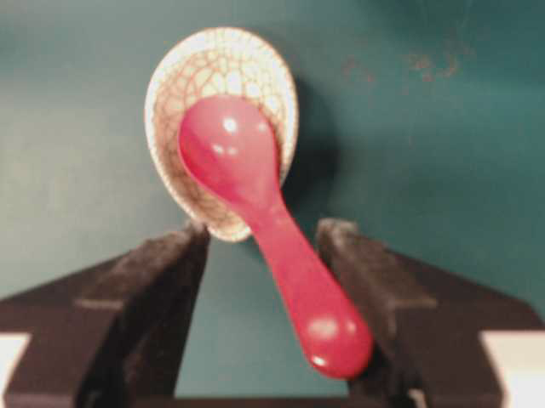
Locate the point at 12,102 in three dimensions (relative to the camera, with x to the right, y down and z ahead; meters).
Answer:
(-0.122, -0.052, 0.263)

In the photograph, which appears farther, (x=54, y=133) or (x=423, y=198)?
(x=54, y=133)

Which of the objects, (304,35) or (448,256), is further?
(304,35)

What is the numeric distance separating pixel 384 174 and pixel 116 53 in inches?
5.40

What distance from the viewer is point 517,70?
22.8 cm

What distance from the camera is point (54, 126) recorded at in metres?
0.256

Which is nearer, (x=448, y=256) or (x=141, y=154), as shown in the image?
(x=448, y=256)

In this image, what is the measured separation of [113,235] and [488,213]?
0.155 m

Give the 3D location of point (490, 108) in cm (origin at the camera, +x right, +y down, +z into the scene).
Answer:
(9.1, -4.2, 22.6)

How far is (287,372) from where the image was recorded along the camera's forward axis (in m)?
0.215

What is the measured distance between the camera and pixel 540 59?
0.746 ft

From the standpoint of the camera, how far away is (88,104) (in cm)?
25.6

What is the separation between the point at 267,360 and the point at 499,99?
0.464ft

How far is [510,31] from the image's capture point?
0.232 metres

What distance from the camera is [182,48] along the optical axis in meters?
0.223

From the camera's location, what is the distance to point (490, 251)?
21.4cm

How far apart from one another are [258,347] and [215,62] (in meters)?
0.117
